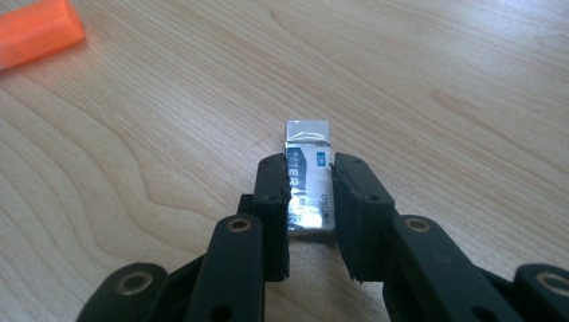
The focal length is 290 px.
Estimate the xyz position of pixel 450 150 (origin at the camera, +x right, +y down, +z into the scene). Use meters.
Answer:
(0.068, -0.004, 0.119)

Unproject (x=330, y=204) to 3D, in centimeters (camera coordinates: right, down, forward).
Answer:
(1.4, 1.4, 9.0)

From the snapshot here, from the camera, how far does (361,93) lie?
0.432ft

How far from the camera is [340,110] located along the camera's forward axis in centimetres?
12.9

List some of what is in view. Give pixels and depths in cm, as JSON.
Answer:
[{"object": "highlighter", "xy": [34, 31], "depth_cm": 13.8}, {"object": "small eraser", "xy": [307, 137], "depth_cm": 9.8}]

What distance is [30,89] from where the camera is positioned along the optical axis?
142 mm

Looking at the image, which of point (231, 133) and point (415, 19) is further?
point (415, 19)

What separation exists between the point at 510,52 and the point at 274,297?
151 millimetres

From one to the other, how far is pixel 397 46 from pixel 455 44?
0.090ft

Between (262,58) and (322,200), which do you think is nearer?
(322,200)

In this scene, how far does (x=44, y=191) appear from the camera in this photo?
12.1cm

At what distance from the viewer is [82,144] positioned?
129 millimetres

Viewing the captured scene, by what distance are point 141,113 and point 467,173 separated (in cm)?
14.2

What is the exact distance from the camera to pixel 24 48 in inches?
5.51

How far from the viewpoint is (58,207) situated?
11.8cm

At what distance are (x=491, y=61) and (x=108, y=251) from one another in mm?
184

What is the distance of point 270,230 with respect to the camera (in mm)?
73

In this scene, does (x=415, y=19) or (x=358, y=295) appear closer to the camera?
(x=358, y=295)
